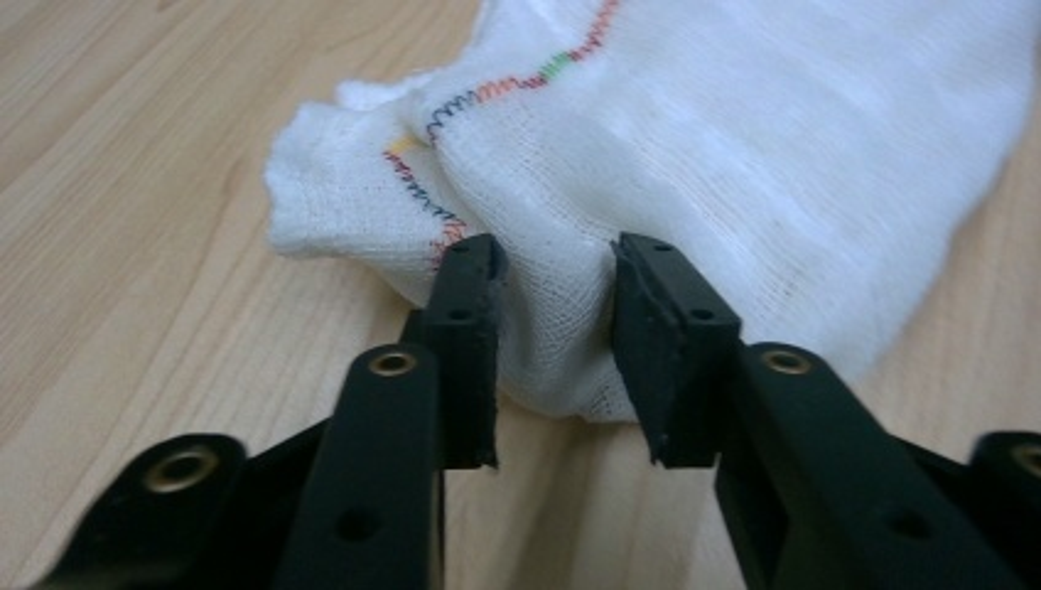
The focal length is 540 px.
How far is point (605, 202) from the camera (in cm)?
10.5
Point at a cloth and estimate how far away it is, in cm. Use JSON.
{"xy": [781, 133], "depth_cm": 11.6}
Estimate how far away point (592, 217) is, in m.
0.104
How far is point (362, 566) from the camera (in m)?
0.046
